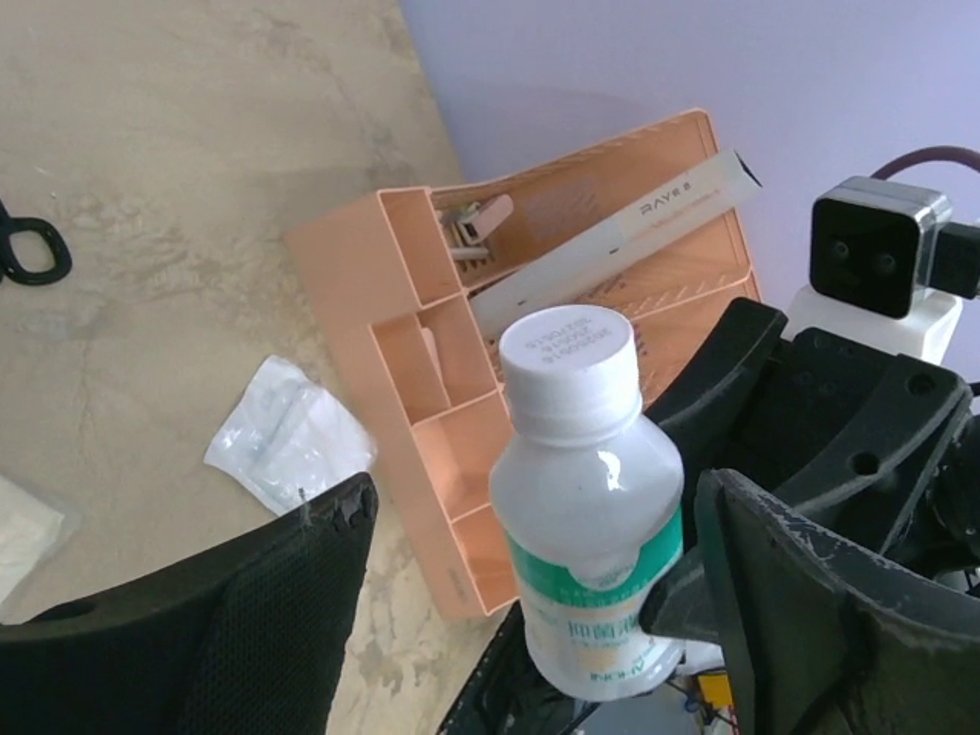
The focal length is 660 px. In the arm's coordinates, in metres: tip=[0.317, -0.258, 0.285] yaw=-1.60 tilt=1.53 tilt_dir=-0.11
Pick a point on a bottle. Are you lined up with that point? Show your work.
Bottle: at (588, 475)
Going straight down, the gripper lands at: (548, 485)
Offset right in the image: about -0.002 m
Offset up in the image: about -0.001 m
Image right, in the arm's axes = (cos(yaw), sin(yaw)) = (cos(-1.60), sin(-1.60)) = (-0.029, -1.000)
Image up, in the arm's axes = (-sin(yaw), cos(yaw)) = (1.000, -0.029)
Move = offset right * image right + offset up * image up = -0.002 * (-0.029, -1.000) + (-0.001) * (1.000, -0.029) = (-0.001, 0.002) m
Goal = tip + move = (0.317, -0.258) + (-0.001, 0.002) = (0.316, -0.256) m
Distance to move = sqrt((-0.001)^2 + 0.002^2) = 0.002 m
Lined up (within 0.02 m)? 0.002 < 0.02, so yes
